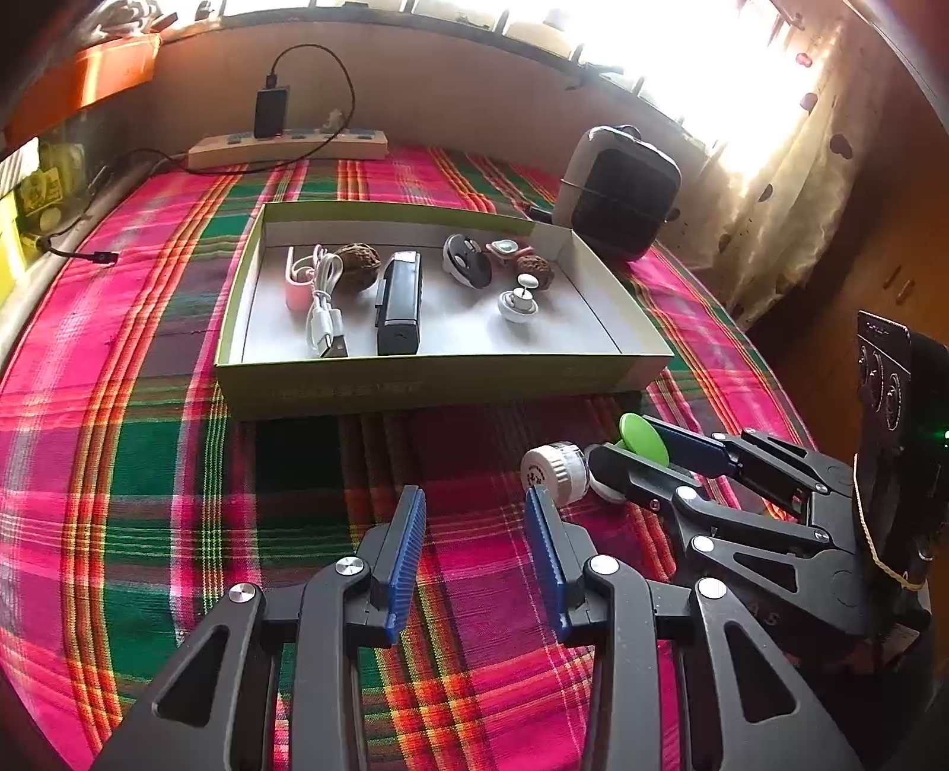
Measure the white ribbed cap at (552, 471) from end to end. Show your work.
Real size ≈ 2.5 cm
Endpoints: (547, 445), (560, 505)
Size in pixels = √((560 - 547)² + (505 - 445)²) = 61 px
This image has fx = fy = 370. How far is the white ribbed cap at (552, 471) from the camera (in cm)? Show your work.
Depth = focal length · real size / size in pixels = 370 · 2.5 / 61 = 15.2 cm
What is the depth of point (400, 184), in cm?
32.9
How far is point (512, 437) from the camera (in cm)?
17.7
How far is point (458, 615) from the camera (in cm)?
11.9
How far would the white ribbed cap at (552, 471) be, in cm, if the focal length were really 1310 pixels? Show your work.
Depth = focal length · real size / size in pixels = 1310 · 2.5 / 61 = 53.7 cm
